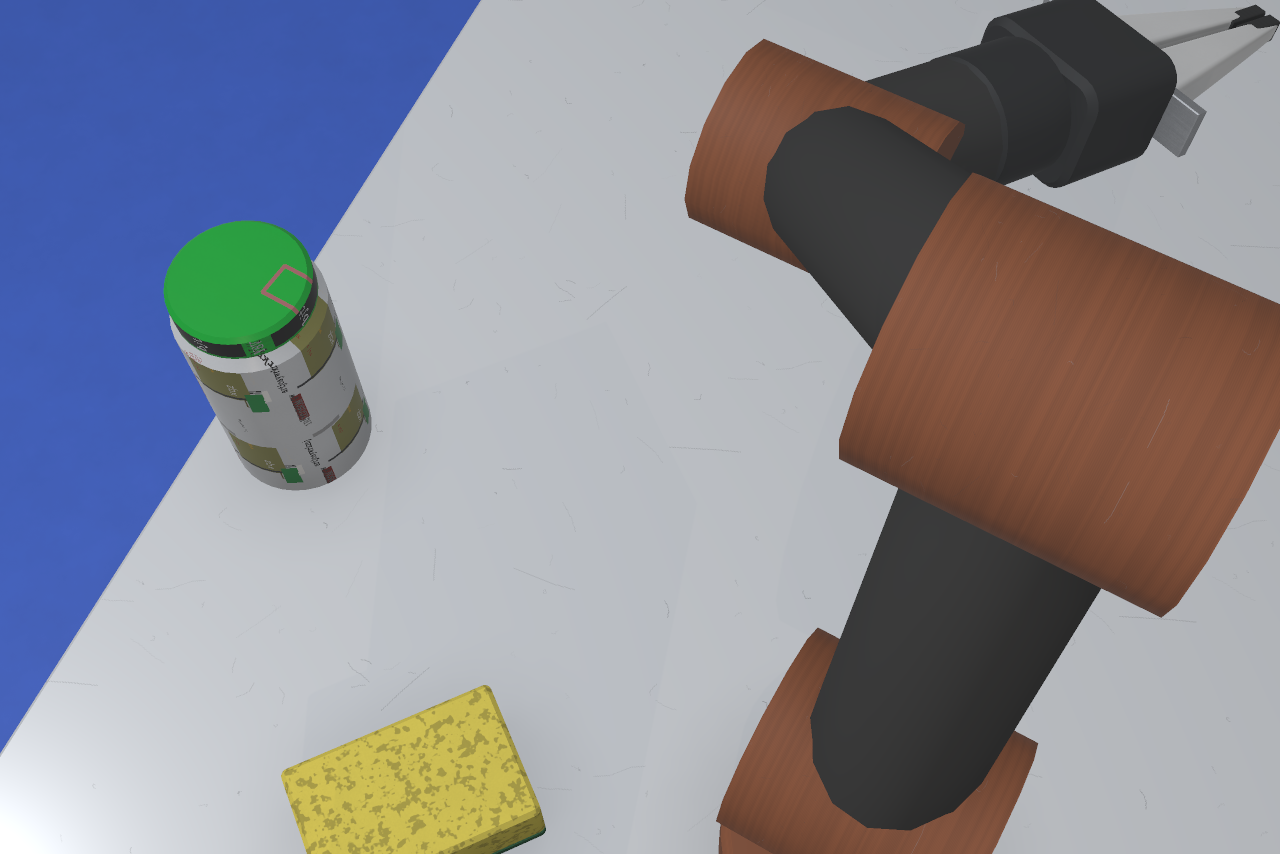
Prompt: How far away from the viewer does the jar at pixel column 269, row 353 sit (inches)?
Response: 24.2 in.

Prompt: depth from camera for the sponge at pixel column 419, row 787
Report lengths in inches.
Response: 24.2 in.

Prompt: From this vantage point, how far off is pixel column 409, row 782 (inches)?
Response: 24.2 in.

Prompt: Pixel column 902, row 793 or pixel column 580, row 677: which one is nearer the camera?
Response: Pixel column 902, row 793.

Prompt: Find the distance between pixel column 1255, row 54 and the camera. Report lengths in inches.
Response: 33.0 in.

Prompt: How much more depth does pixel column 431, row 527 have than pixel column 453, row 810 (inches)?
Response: 3.9 in.

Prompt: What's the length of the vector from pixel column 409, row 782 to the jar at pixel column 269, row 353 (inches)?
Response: 7.2 in.

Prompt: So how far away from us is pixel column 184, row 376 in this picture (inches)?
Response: 71.6 in.

